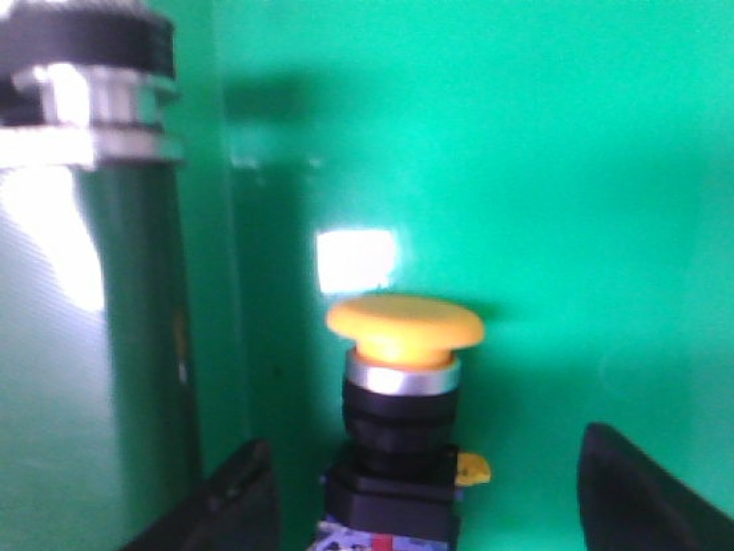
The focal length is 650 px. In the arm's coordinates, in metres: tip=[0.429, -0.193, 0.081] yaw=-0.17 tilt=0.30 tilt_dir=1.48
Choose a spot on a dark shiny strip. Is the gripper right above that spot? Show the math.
Dark shiny strip: at (146, 340)
Where the gripper would land: (440, 430)
Gap right in the picture ≈ -0.052 m
Gap up in the picture ≈ 0.027 m
Picture right, in the arm's axes = (cos(yaw), sin(yaw)) = (cos(-0.17), sin(-0.17)) = (0.986, -0.169)
Picture up, in the arm's axes = (-sin(yaw), cos(yaw)) = (0.169, 0.986)
Move = gap right × picture right + gap up × picture up = -0.052 × (0.986, -0.169) + 0.027 × (0.169, 0.986) = (-0.047, 0.035) m
Goal = tip + move = (0.429, -0.193) + (-0.047, 0.035) = (0.382, -0.158) m
Length of the move = √((-0.047)² + 0.035²) = 0.059 m
Lined up (within 0.02 m)? 0.059 ≥ 0.02, so no
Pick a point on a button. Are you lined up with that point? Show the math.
Button: at (400, 401)
Where the gripper would land: (440, 430)
Gap right in the picture ≈ -0.009 m
Gap up in the picture ≈ 0.008 m
Picture right, in the arm's axes = (cos(yaw), sin(yaw)) = (cos(-0.17), sin(-0.17)) = (0.986, -0.169)
Picture up, in the arm's axes = (-sin(yaw), cos(yaw)) = (0.169, 0.986)
Move = gap right × picture right + gap up × picture up = -0.009 × (0.986, -0.169) + 0.008 × (0.169, 0.986) = (-0.008, 0.009) m
Goal = tip + move = (0.429, -0.193) + (-0.008, 0.009) = (0.421, -0.184) m
Length of the move = √((-0.008)² + 0.009²) = 0.012 m
Lined up (within 0.02 m)? 0.012 < 0.02, so yes
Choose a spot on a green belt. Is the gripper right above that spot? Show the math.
Green belt: at (638, 200)
Where the gripper would land: (440, 430)
Gap right in the picture ≈ 0.054 m
Gap up in the picture ≈ 0.054 m
Picture right, in the arm's axes = (cos(yaw), sin(yaw)) = (cos(-0.17), sin(-0.17)) = (0.986, -0.169)
Picture up, in the arm's axes = (-sin(yaw), cos(yaw)) = (0.169, 0.986)
Move = gap right × picture right + gap up × picture up = 0.054 × (0.986, -0.169) + 0.054 × (0.169, 0.986) = (0.062, 0.044) m
Goal = tip + move = (0.429, -0.193) + (0.062, 0.044) = (0.491, -0.149) m
Length of the move = √(0.062² + 0.044²) = 0.076 m
Lined up (within 0.02 m)? 0.076 ≥ 0.02, so no
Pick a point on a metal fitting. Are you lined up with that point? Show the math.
Metal fitting: at (80, 79)
Where the gripper would land: (440, 430)
Gap right in the picture ≈ -0.058 m
Gap up in the picture ≈ 0.071 m
Picture right, in the arm's axes = (cos(yaw), sin(yaw)) = (cos(-0.17), sin(-0.17)) = (0.986, -0.169)
Picture up, in the arm's axes = (-sin(yaw), cos(yaw)) = (0.169, 0.986)
Move = gap right × picture right + gap up × picture up = -0.058 × (0.986, -0.169) + 0.071 × (0.169, 0.986) = (-0.045, 0.080) m
Goal = tip + move = (0.429, -0.193) + (-0.045, 0.080) = (0.384, -0.113) m
Length of the move = √((-0.045)² + 0.080²) = 0.092 m
Lined up (within 0.02 m)? 0.092 ≥ 0.02, so no
